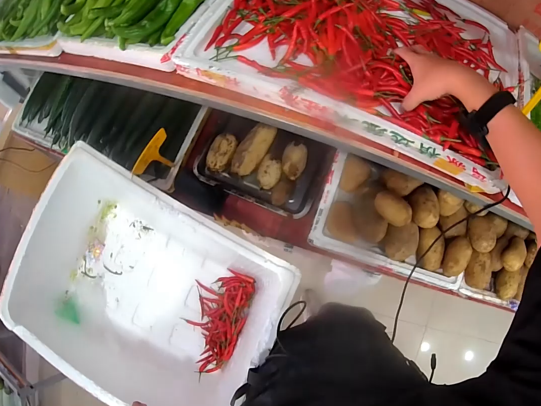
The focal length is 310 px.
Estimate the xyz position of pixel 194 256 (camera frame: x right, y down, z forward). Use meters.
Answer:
(-0.225, 0.150, 0.873)

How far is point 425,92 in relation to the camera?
38.1 centimetres

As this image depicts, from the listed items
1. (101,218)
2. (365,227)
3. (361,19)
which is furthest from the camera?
(101,218)

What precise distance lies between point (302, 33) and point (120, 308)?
805mm

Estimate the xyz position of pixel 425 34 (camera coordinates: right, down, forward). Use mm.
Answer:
(266, -323, 456)

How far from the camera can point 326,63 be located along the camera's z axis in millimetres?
440

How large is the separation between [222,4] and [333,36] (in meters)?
0.223

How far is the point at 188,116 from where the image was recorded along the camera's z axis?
846 millimetres

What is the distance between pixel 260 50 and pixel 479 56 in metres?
0.433

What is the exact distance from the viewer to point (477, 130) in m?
0.327

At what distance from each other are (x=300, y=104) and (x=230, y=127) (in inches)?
17.64

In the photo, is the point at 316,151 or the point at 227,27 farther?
the point at 316,151

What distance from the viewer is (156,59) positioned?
1.512 feet

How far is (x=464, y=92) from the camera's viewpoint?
31.3 centimetres

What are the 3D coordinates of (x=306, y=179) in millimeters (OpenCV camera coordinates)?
(98, -64, 831)

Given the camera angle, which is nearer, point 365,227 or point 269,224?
point 365,227

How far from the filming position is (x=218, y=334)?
76.9cm

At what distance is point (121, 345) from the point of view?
70.5 centimetres

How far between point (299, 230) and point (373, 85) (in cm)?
45.4

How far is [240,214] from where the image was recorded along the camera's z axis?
84.0 cm

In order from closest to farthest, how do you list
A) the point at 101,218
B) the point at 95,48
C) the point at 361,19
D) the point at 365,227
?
the point at 361,19, the point at 95,48, the point at 365,227, the point at 101,218

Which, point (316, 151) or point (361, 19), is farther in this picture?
point (316, 151)

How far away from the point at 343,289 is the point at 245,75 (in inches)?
32.80
